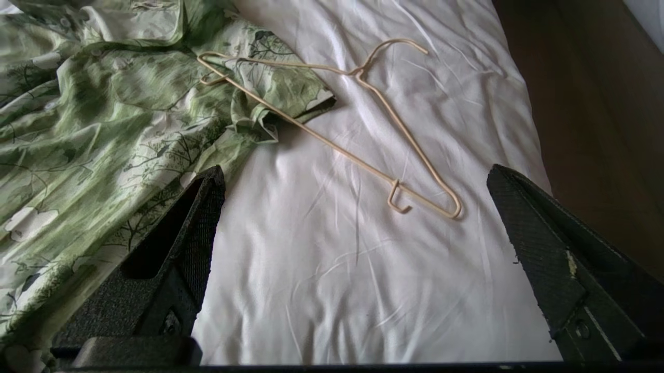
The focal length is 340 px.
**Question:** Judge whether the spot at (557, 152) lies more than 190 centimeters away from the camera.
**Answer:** No

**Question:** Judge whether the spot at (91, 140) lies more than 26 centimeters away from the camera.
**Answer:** Yes

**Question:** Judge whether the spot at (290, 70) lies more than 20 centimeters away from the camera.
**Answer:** Yes

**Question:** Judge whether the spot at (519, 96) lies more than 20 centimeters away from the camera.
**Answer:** Yes

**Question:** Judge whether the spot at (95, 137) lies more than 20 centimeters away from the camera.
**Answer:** Yes

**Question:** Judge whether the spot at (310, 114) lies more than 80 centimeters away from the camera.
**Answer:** No

